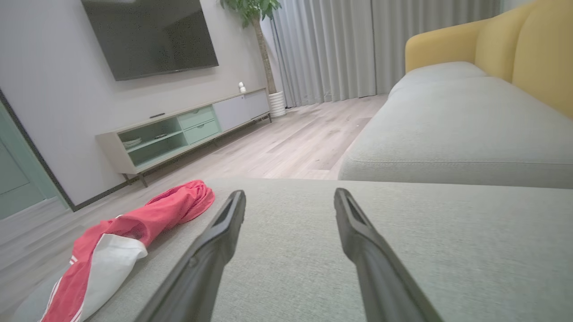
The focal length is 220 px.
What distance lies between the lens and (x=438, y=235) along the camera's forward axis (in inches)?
9.49

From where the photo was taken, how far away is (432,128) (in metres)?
0.59

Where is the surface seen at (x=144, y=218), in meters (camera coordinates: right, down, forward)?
(-0.225, 0.063, 0.346)

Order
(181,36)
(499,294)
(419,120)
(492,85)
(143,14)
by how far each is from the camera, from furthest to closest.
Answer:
(181,36)
(143,14)
(492,85)
(419,120)
(499,294)

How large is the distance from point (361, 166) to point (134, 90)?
2.33 metres

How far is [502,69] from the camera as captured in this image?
115.4 cm

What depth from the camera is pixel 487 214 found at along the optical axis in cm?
25.6

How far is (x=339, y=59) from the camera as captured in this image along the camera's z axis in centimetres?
342.4

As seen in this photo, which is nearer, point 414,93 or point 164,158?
point 414,93

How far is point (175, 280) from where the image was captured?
6.2cm

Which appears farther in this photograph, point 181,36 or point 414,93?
point 181,36

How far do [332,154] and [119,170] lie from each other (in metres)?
1.83

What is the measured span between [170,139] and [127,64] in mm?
730

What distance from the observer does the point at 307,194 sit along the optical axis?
0.41 metres

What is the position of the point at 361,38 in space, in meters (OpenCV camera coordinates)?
(1.092, -2.053, 3.164)

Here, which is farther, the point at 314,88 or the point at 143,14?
the point at 314,88

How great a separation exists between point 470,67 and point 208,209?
2075mm

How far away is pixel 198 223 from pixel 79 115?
6.837 feet

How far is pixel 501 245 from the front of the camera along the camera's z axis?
0.21 m

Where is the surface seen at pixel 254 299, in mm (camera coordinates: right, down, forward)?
(-33, 125, 226)

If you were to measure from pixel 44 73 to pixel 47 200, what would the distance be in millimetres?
1342

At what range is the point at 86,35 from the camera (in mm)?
1689

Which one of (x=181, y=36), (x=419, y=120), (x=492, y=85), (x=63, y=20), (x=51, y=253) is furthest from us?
(x=181, y=36)
